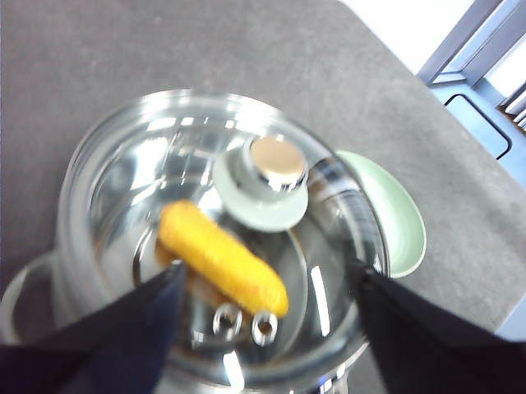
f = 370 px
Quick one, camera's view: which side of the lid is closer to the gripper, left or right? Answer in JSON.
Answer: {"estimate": "right"}
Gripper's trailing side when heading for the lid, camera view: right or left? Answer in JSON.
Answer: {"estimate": "right"}
